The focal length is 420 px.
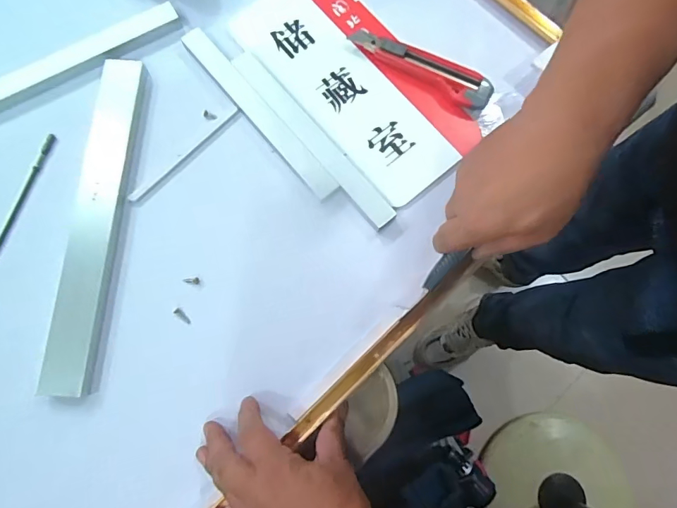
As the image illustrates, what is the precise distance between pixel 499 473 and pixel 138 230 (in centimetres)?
108.0

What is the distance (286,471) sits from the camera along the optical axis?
0.318 m

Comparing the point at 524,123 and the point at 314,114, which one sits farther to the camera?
the point at 314,114

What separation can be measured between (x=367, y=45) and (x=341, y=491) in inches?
17.32

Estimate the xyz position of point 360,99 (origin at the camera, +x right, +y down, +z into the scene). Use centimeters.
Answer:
(2.4, -17.1, 46.5)

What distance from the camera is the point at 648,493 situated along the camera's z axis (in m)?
1.120

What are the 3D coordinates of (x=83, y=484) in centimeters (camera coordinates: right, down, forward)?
(-24.0, 21.7, 39.5)

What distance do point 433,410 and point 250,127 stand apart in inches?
25.05

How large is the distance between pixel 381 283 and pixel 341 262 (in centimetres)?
4.5

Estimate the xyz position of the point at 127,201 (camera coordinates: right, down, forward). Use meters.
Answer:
(-0.218, -0.055, 0.435)

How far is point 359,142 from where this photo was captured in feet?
1.484

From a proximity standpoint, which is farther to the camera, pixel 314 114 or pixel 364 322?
pixel 314 114

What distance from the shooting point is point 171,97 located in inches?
18.30

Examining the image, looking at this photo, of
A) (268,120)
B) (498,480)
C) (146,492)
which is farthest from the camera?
(498,480)

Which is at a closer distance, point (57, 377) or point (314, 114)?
point (57, 377)

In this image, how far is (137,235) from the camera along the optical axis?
16.76 inches

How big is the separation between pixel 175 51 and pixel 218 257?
0.807 ft

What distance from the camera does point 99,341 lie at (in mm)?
408

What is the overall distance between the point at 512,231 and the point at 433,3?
0.341 meters

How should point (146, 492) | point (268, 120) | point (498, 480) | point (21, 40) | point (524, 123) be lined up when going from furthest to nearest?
1. point (498, 480)
2. point (21, 40)
3. point (268, 120)
4. point (146, 492)
5. point (524, 123)

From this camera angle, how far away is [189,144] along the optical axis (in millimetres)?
454

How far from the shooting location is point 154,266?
420mm

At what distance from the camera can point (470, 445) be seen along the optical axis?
107.1 centimetres
